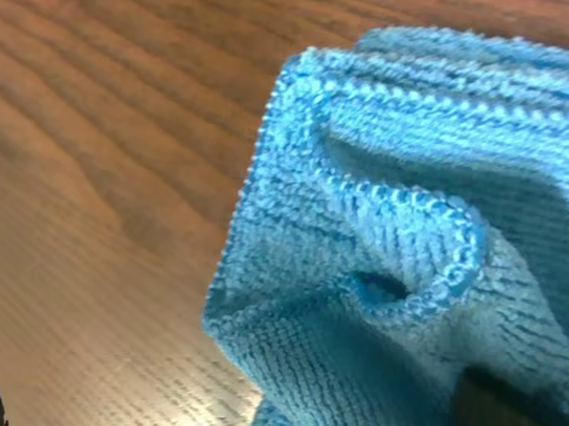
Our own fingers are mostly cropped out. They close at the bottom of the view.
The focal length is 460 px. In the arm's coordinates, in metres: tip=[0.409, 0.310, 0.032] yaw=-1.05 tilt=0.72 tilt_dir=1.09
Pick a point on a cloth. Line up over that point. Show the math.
Cloth: pixel (495, 267)
Where the gripper would land: (277, 386)
Offset right in the image ≈ 0.053 m
Offset up in the image ≈ 0.027 m
Image right, in the arm's axes = (cos(yaw), sin(yaw)) = (cos(-1.05), sin(-1.05)) = (0.498, -0.867)
Image up, in the arm's axes = (-sin(yaw), cos(yaw)) = (0.867, 0.498)
Move = offset right × image right + offset up × image up = 0.053 × (0.498, -0.867) + 0.027 × (0.867, 0.498) = (0.050, -0.033) m
New position = tip + move = (0.409, 0.310) + (0.050, -0.033) = (0.459, 0.277) m
Length of the move = √(0.050² + (-0.033)²) = 0.060 m
Lined up before the move (within 0.02 m)? 0.060 ≥ 0.02, so no
